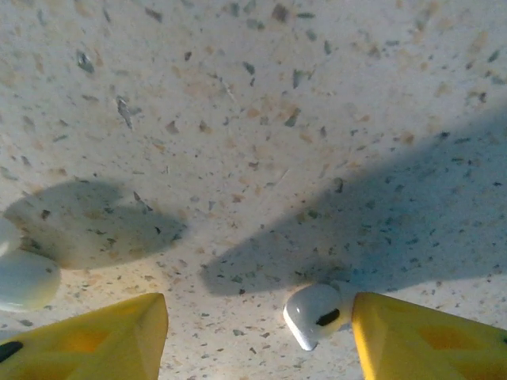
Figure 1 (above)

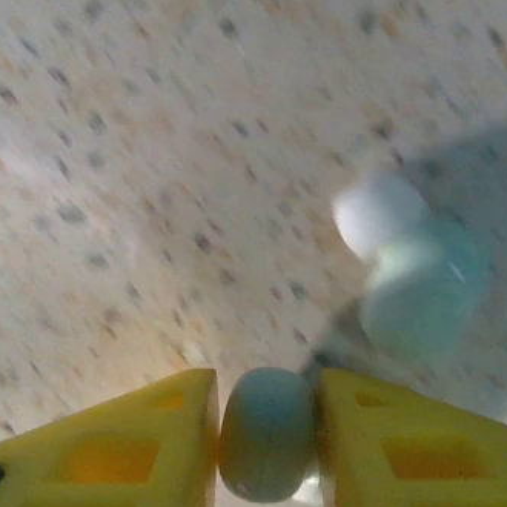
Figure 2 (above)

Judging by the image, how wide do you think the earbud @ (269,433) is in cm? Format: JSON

{"value_cm": 1.4}

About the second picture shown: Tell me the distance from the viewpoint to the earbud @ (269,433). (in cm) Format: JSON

{"value_cm": 8.4}

